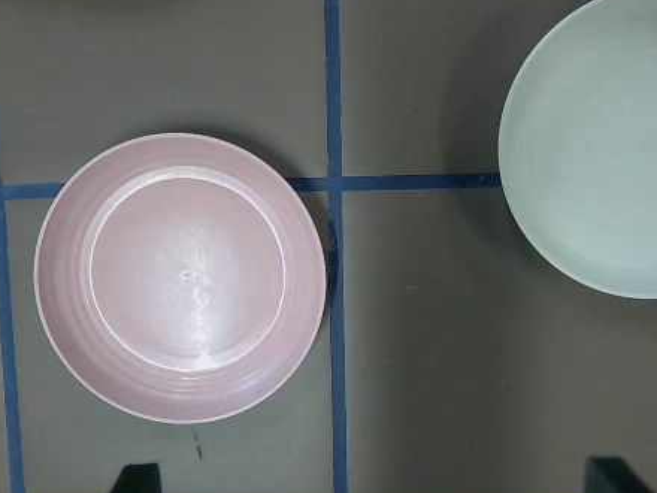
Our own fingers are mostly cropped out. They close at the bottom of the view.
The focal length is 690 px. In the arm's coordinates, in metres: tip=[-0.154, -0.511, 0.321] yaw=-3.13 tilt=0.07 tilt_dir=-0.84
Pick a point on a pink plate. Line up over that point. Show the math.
Pink plate: pixel (179, 277)
Going straight down, the gripper lands at: (356, 277)
Error right in the picture ≈ -0.127 m
Error up in the picture ≈ 0.003 m
Picture right, in the arm's axes = (cos(yaw), sin(yaw)) = (cos(-3.13), sin(-3.13)) = (-1.000, -0.012)
Picture up, in the arm's axes = (-sin(yaw), cos(yaw)) = (0.012, -1.000)
Move = error right * picture right + error up * picture up = -0.127 * (-1.000, -0.012) + 0.003 * (0.012, -1.000) = (0.127, -0.001) m
New position = tip + move = (-0.154, -0.511) + (0.127, -0.001) = (-0.027, -0.512) m
Distance to move = sqrt(0.127^2 + (-0.001)^2) = 0.127 m
Lined up before the move (within 0.02 m)? 0.127 >= 0.02, so no
